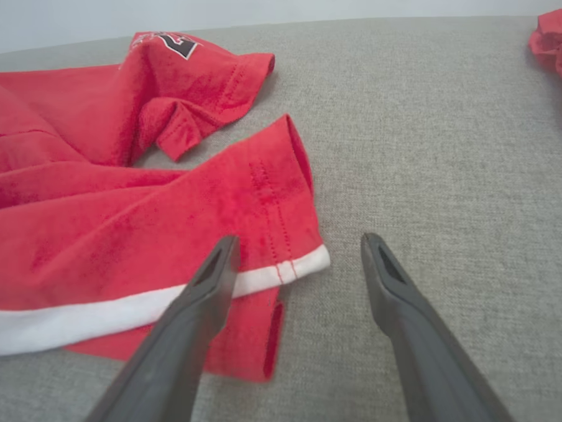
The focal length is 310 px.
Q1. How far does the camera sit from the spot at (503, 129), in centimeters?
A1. approximately 15.7 centimeters

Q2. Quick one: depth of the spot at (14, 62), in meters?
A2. approximately 0.362 meters

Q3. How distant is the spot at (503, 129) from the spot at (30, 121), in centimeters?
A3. approximately 24.8 centimeters

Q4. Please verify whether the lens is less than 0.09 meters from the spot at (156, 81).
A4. no

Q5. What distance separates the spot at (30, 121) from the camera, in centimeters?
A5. approximately 16.7 centimeters

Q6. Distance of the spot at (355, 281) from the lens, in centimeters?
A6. approximately 11.6 centimeters

